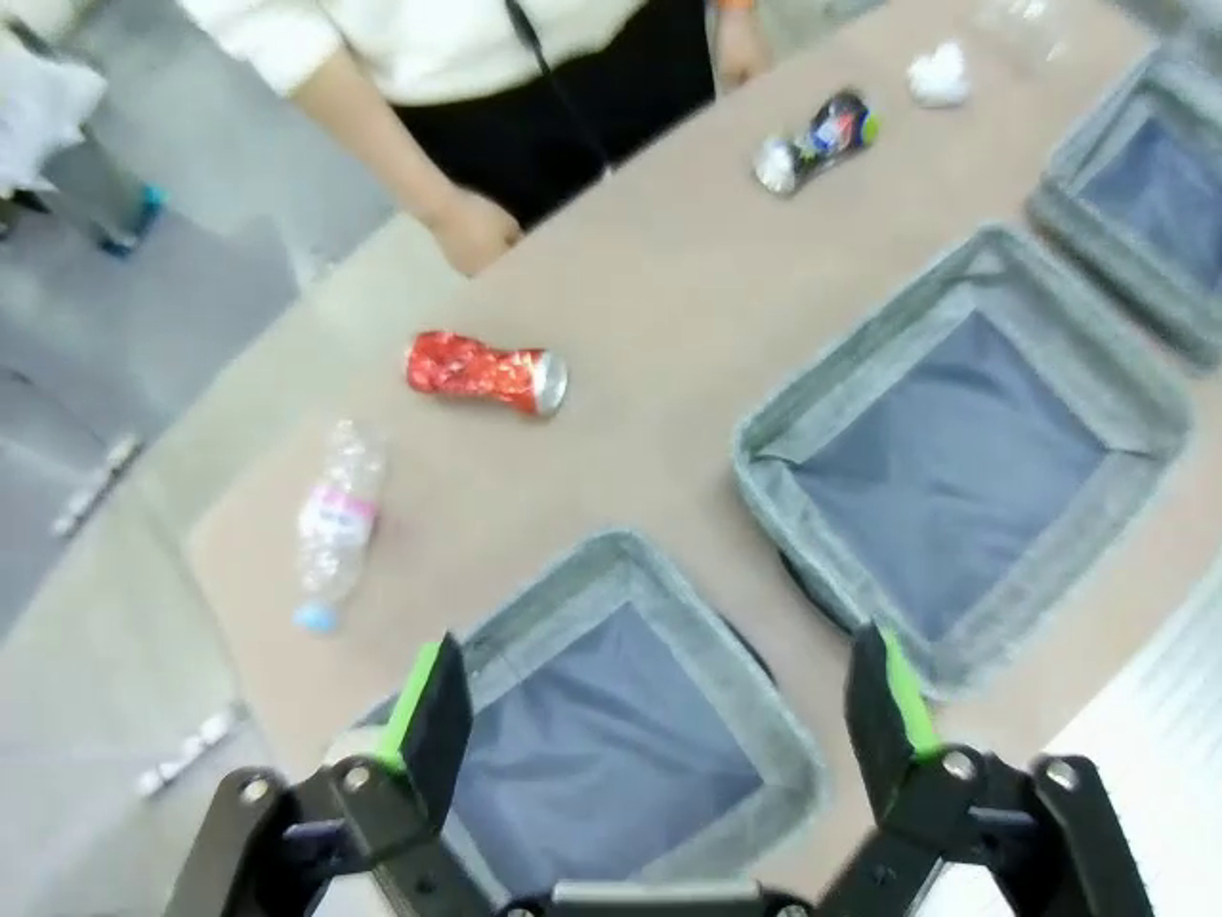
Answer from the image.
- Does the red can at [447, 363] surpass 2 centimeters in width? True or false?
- True.
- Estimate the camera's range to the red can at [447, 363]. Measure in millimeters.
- 530 millimeters.
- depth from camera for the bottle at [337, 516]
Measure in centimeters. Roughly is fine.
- 51 centimeters.
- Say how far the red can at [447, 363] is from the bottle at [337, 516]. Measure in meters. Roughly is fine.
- 0.15 meters.
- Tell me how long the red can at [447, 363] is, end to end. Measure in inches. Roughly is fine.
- 5 inches.
